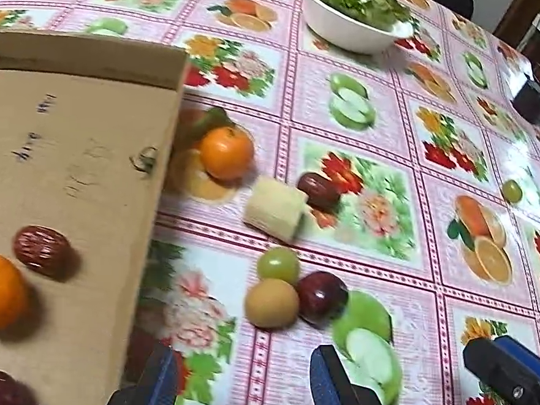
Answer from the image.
Q1. Tapping the cardboard tray seen at 152,199 on its right edge sends it which way, away from the centre or toward the centre of the image?
A1. Away from the centre

Q2. Turn the picture a quarter turn clockwise: would the brown round fruit seen at 271,302 be below or above the red date seen at 41,251?
A2. Below

Q3. Putting the red date seen at 41,251 into the spot the dark plum seen at 322,296 currently occupies means moving it which way in the image, left or right?
A3. Right

